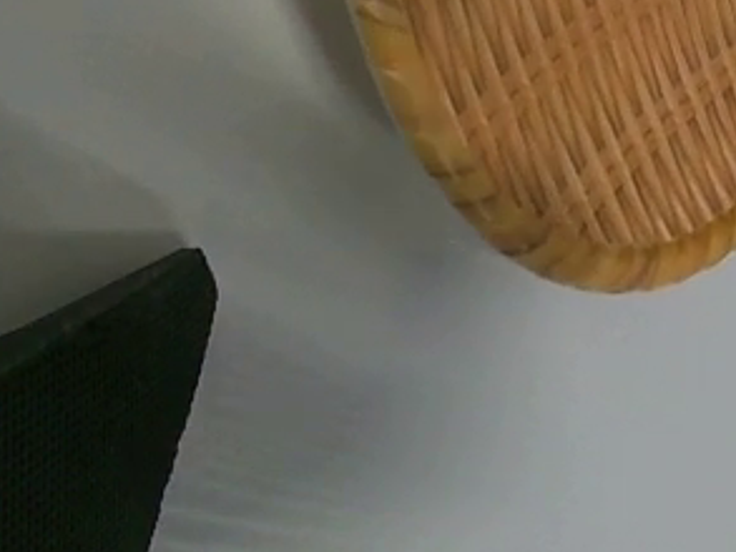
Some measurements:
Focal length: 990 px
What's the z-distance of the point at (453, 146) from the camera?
Maybe 0.156 m.
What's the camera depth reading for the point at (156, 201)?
0.153 m, roughly.
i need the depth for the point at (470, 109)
It's 0.163 m away.
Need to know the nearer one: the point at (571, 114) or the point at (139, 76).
Looks like the point at (139, 76).
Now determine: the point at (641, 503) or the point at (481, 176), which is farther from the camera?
The point at (641, 503) lies farther out.
